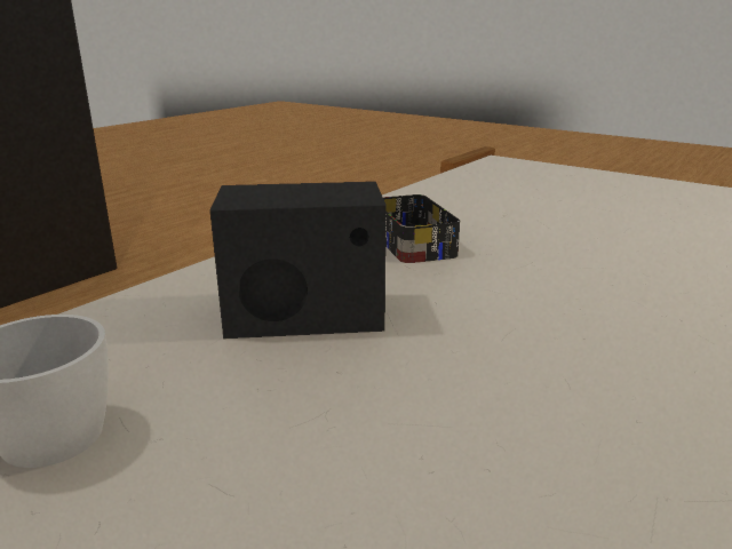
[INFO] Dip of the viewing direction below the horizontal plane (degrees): 23
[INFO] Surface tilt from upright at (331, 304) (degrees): 0
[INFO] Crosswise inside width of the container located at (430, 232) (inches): 2.2
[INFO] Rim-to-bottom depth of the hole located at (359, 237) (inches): 0.4
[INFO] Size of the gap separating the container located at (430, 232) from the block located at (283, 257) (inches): 3.0
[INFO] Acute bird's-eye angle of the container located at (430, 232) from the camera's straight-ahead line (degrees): 16
